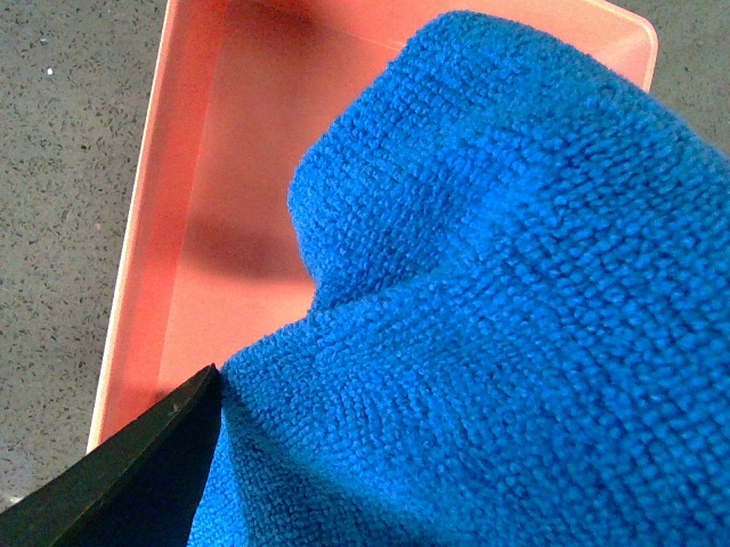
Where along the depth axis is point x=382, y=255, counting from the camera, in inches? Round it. 3 in
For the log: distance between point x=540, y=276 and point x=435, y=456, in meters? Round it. 0.03 m
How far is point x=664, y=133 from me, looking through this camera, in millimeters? 65 mm
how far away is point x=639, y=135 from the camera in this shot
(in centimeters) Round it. 6 cm
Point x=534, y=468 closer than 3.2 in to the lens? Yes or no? yes
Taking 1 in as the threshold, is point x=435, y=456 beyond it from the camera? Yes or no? yes
